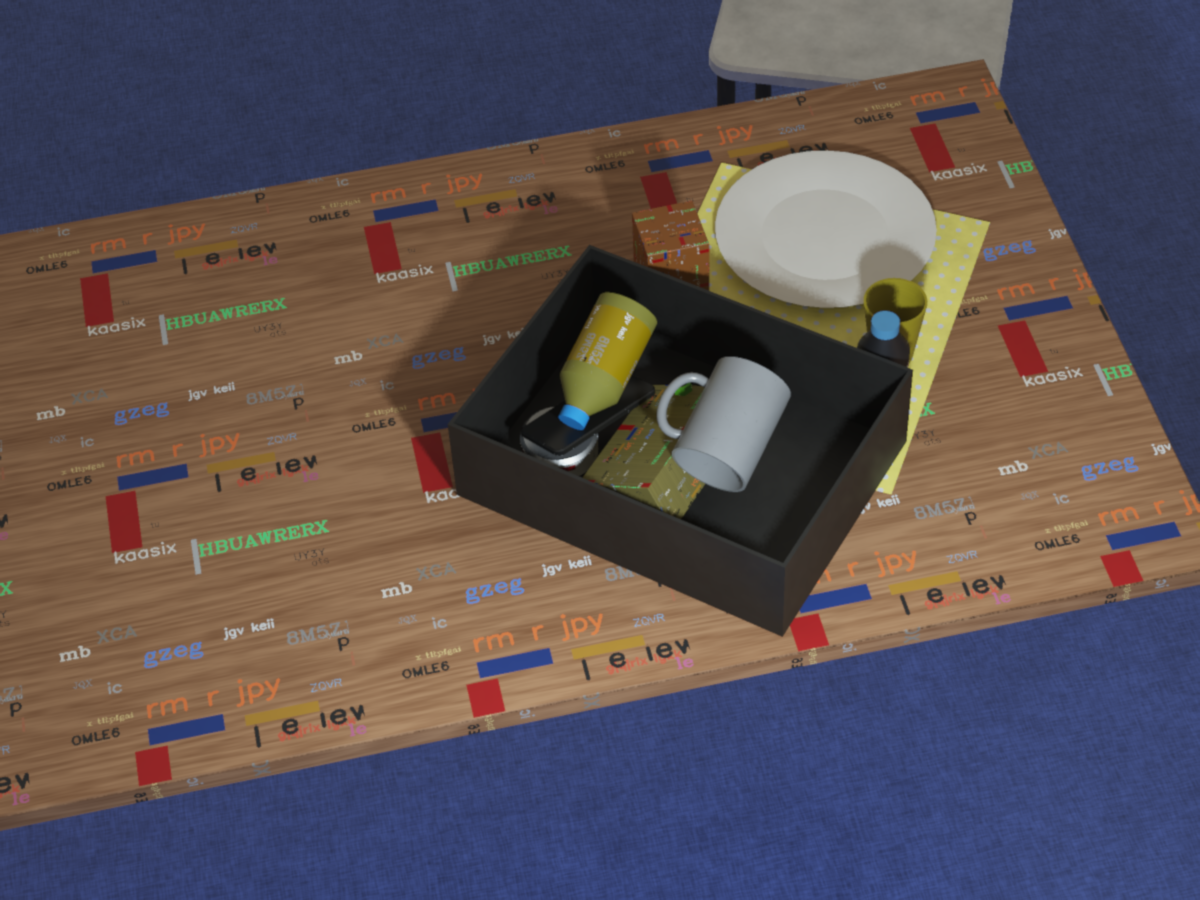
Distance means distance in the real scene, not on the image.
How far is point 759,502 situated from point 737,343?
19.3cm

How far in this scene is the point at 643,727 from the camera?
3.480m

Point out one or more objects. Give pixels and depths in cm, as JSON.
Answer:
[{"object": "plate", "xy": [824, 227], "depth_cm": 291.5}, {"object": "bottle", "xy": [604, 357], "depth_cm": 261.0}]

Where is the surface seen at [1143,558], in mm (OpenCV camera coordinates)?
(576, 115, 2593)

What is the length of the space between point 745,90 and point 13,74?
4.338 ft

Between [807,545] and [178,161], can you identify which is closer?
[807,545]

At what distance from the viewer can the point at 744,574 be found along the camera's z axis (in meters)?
2.497

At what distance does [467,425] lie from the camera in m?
2.624

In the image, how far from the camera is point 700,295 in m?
2.704

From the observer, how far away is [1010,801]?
3380 mm

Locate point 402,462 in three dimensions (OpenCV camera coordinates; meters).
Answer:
(-0.219, 0.014, 2.716)

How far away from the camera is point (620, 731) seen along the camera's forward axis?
347.7cm

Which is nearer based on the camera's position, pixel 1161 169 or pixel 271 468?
pixel 271 468

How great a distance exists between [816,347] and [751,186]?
358mm

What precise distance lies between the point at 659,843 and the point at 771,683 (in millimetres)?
308

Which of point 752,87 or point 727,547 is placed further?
point 752,87

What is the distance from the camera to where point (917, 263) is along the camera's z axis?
2857mm

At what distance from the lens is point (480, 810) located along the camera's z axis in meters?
3.402
